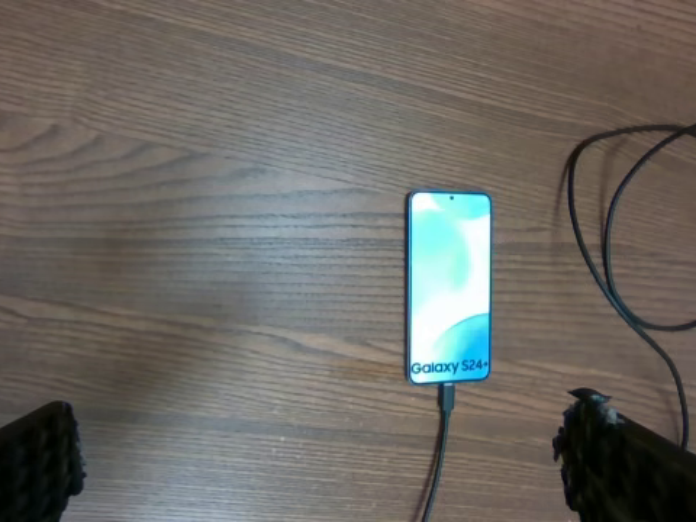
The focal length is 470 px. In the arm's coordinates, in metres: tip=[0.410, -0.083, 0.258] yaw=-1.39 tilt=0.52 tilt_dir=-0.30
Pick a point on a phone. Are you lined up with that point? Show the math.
Phone: at (448, 216)
Where the gripper would land: (213, 307)
Gap right in the picture ≈ 0.187 m
Gap up in the picture ≈ 0.073 m
Picture right, in the arm's axes = (cos(yaw), sin(yaw)) = (cos(-1.39), sin(-1.39)) = (0.180, -0.984)
Picture up, in the arm's axes = (-sin(yaw), cos(yaw)) = (0.984, 0.180)
Move = gap right × picture right + gap up × picture up = 0.187 × (0.180, -0.984) + 0.073 × (0.984, 0.180) = (0.105, -0.171) m
Target = tip + move = (0.410, -0.083) + (0.105, -0.171) = (0.515, -0.254) m
Distance to move = √(0.105² + (-0.171)²) = 0.201 m
Lined up (within 0.02 m)? 0.201 ≥ 0.02, so no
